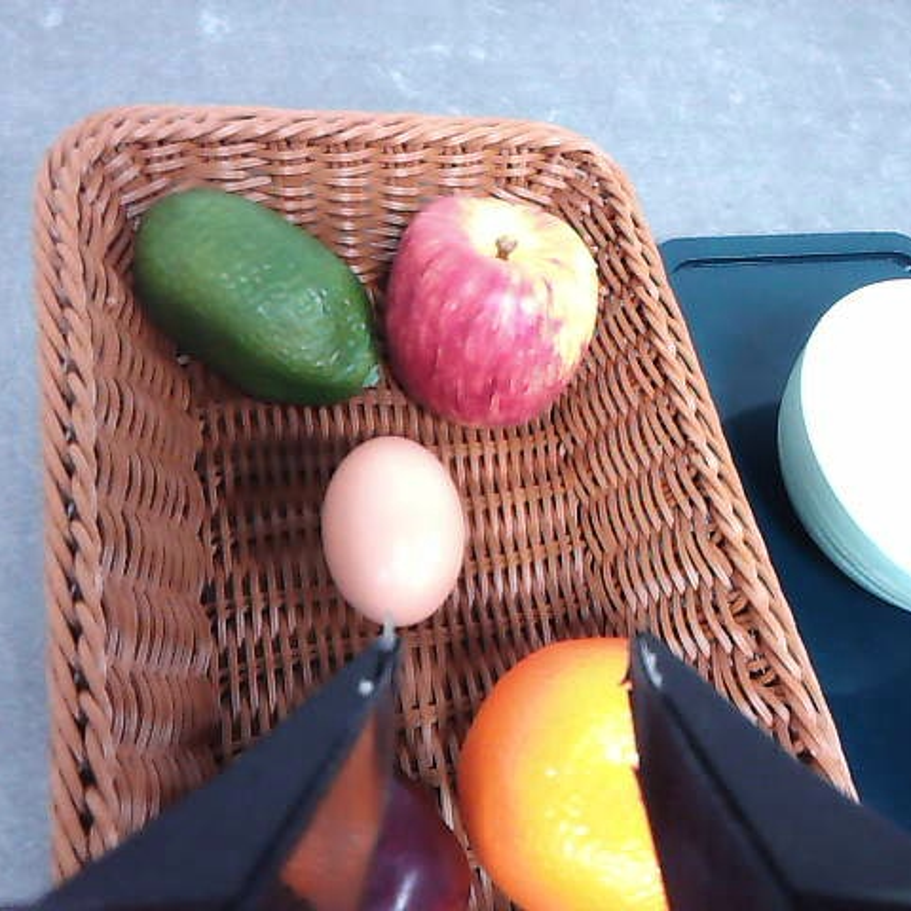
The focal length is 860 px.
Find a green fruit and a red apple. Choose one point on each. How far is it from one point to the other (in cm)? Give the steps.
Green fruit: pixel (236, 283), depth ≈ 26.0 cm
Red apple: pixel (492, 283), depth ≈ 26.1 cm
Gap across the image ≈ 7.7 cm
Depth gap = 26.1 − 26.0 = 0.1 cm
Distance = √(gap across the image² + depth gap²) = √(7.7² + 0.1²) = 7.7 cm
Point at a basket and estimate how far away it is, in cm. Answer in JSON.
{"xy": [198, 615], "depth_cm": 26.0}
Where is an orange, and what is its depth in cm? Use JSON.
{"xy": [547, 786], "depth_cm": 21.6}
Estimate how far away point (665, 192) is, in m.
0.421
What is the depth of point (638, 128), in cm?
43.6
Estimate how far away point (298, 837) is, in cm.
8.3
